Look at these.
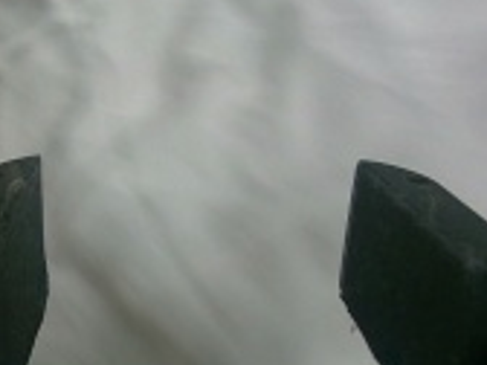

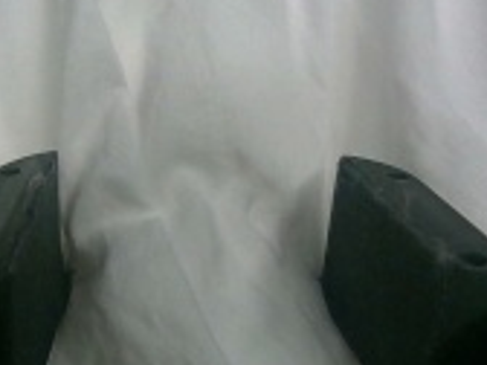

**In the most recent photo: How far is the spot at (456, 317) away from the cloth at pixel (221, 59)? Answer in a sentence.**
The cloth at pixel (221, 59) lies at a distance from the spot at (456, 317) of about 7.0 cm.

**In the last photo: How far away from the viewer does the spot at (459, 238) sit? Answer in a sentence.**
The spot at (459, 238) has a depth from the camera of 8.1 cm.

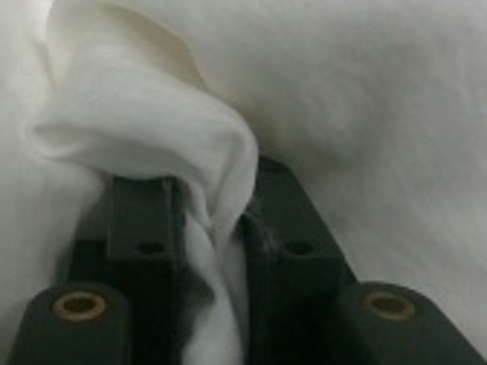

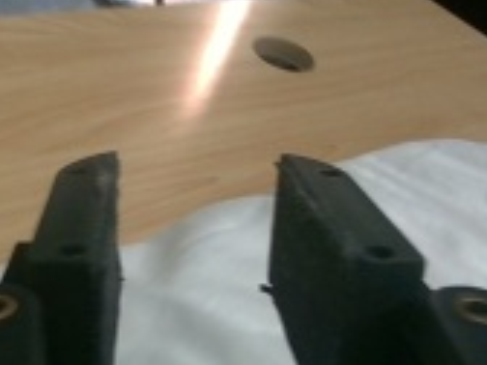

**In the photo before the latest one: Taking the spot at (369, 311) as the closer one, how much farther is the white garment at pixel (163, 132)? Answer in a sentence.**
How much farther the white garment at pixel (163, 132) is than the spot at (369, 311) from the camera: 2.4 cm.

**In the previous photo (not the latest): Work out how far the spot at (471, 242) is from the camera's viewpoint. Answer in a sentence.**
Measured from the camera, the spot at (471, 242) is 11.3 cm away.

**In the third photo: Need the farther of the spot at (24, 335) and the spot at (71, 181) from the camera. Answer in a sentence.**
As for the spot at (24, 335) and the spot at (71, 181), the farther away is the spot at (71, 181).

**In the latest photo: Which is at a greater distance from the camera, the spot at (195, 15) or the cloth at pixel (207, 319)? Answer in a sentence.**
Comparing the cloth at pixel (207, 319) and the spot at (195, 15), the more distant object is the spot at (195, 15).

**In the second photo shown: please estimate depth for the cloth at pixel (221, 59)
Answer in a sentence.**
Measured from the camera, the cloth at pixel (221, 59) is 12.7 cm away.

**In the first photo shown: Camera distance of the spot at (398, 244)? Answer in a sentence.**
The depth of the spot at (398, 244) is 9.3 cm.

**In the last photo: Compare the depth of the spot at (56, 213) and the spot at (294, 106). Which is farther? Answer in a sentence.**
Given the spot at (56, 213) and the spot at (294, 106), the farther one from the lens is the spot at (294, 106).

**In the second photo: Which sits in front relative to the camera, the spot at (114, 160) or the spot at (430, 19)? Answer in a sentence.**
Of the spot at (430, 19) and the spot at (114, 160), the one nearer the lens is the spot at (114, 160).

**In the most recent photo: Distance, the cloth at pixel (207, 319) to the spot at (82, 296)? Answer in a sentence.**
A string stretched from the cloth at pixel (207, 319) to the spot at (82, 296) would measure 21.4 cm.

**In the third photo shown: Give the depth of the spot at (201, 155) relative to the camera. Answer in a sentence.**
In camera coordinates, the spot at (201, 155) has a depth of 9.9 cm.

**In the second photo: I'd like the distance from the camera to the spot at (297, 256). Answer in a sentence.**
Along the camera's viewing axis, the spot at (297, 256) is 10.7 cm out.

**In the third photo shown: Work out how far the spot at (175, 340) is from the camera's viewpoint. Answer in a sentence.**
The distance from the camera to the spot at (175, 340) is 8.5 cm.

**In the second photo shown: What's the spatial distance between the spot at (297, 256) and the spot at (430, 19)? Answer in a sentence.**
A straight line from the spot at (297, 256) to the spot at (430, 19) would be 7.3 cm long.

